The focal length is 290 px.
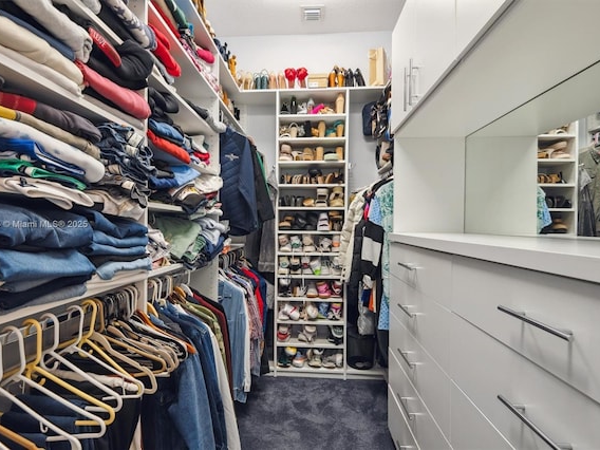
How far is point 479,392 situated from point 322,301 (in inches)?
64.0

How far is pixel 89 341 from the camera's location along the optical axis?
720 millimetres

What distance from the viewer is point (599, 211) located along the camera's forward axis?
99cm

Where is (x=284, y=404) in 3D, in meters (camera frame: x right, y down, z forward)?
(-0.10, 1.18, 1.92)

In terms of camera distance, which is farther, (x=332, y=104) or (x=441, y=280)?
(x=332, y=104)

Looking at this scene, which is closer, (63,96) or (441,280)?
(63,96)

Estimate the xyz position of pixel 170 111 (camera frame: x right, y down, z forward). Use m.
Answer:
(-0.48, -0.42, 1.06)

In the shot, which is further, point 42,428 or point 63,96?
point 63,96

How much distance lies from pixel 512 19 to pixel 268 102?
2147mm

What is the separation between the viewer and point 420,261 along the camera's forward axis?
3.73ft

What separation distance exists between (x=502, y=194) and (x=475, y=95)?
1.87 ft

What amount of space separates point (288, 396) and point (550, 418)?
5.82ft

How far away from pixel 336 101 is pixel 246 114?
0.82m

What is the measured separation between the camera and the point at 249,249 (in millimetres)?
2572

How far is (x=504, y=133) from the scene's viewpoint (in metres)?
1.42

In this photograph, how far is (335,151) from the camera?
249 centimetres

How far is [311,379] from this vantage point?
2.26 meters

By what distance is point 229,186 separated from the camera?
5.59ft

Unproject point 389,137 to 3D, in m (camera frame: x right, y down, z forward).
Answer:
(0.57, -0.56, 1.89)

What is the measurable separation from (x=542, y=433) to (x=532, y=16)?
0.87 meters

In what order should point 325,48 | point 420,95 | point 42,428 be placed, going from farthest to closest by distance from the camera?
point 325,48
point 420,95
point 42,428

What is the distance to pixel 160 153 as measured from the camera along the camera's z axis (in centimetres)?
108

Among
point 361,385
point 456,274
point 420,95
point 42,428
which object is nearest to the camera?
point 42,428
